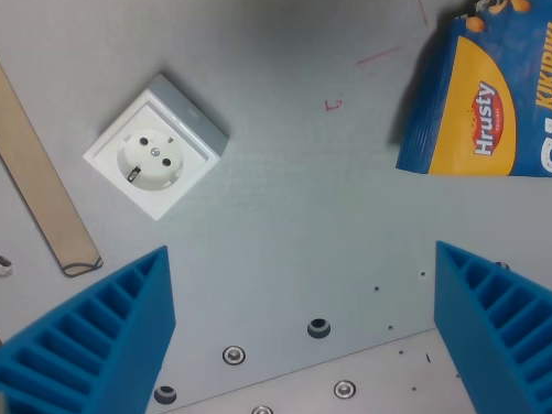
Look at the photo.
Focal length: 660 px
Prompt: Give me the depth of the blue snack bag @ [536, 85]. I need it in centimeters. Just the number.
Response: 32.8

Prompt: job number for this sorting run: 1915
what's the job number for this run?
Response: it's 1915

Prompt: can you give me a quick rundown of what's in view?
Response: a grey work surface holds a white power socket on the left and a blue and yellow snack bag at the top right, with a flat brown strip along the left edge. two blue ribbed gripper fingers reach in from the bottom corners. there are also some holes and metal fittings near the bottom, plus a few red marks near the top.

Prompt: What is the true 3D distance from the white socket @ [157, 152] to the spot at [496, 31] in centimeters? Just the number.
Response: 17.7

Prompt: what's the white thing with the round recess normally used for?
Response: it's a power socket, used for plugging in electrical devices.

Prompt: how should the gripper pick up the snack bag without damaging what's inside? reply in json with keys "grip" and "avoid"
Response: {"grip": "pinch the flat sealed edge gently", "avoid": "squeezing the middle, which could crush the contents"}

